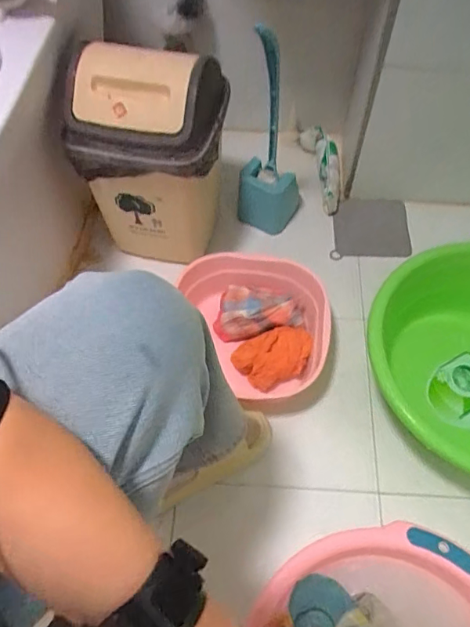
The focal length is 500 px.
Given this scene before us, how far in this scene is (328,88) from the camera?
110.8 cm

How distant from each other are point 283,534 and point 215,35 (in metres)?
0.979

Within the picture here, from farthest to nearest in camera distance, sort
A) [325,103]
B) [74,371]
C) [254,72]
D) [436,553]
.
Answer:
[325,103] > [254,72] > [436,553] > [74,371]

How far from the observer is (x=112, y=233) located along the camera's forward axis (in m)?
0.940

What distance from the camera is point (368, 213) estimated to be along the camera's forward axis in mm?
1095

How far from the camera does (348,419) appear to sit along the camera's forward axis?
2.732 feet

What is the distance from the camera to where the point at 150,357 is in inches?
13.22

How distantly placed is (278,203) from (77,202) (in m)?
0.389

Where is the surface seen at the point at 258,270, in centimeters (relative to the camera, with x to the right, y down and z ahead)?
(4.1, -7.7, 89.0)

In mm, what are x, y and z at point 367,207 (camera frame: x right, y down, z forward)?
(291, -233, 1098)

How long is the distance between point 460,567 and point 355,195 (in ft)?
2.485

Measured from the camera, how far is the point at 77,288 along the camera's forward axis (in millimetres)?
358

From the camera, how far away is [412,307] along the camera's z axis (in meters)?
0.861

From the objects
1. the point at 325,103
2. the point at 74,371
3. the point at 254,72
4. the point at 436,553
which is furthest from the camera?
the point at 325,103

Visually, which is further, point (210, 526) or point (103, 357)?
point (210, 526)

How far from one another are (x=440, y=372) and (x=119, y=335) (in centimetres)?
68.8

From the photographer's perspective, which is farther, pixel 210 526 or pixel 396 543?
pixel 210 526

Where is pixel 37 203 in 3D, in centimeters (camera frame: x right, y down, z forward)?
(-31.4, -17.5, 79.5)

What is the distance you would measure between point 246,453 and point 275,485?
6.9 cm

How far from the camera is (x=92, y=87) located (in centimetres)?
72.7

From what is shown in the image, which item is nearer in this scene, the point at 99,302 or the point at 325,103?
the point at 99,302

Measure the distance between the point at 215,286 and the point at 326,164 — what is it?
40.5 cm

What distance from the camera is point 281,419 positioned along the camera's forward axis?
0.811 meters
